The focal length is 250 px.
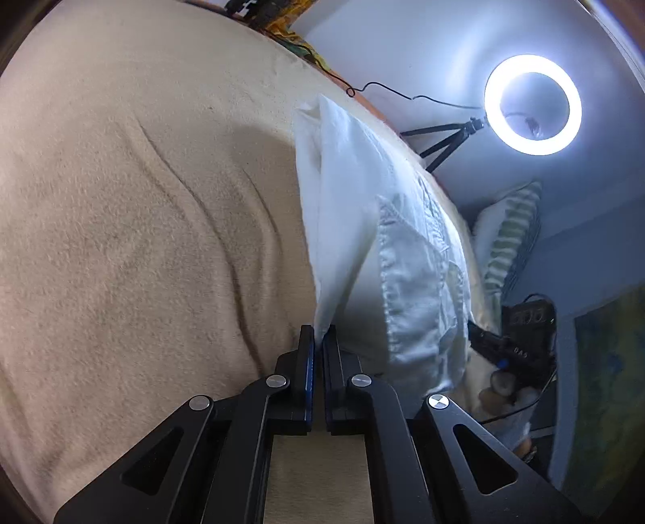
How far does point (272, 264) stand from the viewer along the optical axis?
0.120 metres

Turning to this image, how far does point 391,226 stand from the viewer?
11.6 cm

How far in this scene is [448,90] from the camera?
0.375 metres

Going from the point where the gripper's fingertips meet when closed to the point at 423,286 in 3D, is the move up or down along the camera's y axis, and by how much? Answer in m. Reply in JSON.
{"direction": "up", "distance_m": 0.025}

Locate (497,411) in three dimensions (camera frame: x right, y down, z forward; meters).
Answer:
(0.254, 0.202, 0.244)

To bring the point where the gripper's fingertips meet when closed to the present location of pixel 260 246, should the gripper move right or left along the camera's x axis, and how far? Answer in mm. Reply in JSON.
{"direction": "left", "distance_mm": 28}

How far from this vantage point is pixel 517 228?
27.43 inches

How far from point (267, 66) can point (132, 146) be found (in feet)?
0.610

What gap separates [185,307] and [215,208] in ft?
0.160

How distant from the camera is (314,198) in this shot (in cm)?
12.6

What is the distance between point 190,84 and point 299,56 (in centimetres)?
24.9

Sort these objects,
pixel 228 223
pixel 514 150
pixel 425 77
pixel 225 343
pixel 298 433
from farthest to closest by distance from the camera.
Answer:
pixel 514 150 → pixel 425 77 → pixel 228 223 → pixel 225 343 → pixel 298 433

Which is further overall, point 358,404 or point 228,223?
point 228,223

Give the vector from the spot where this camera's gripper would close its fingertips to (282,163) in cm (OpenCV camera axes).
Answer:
(-2.4, -10.4, 2.0)

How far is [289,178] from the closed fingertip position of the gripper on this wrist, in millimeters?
96

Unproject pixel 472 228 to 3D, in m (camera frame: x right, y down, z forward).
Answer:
(0.584, -0.156, 0.815)

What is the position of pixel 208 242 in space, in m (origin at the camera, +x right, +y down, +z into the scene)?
(-0.047, -0.011, 0.099)

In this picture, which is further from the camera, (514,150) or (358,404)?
(514,150)

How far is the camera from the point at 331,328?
118mm

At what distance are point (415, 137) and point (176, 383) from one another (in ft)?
2.094

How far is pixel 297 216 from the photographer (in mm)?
144

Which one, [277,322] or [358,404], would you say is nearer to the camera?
[358,404]

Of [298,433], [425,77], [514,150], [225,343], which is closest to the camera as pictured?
[298,433]

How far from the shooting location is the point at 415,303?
0.125 metres

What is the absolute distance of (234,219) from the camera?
113mm

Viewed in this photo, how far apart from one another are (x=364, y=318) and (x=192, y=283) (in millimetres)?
79

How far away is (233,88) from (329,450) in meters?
0.241
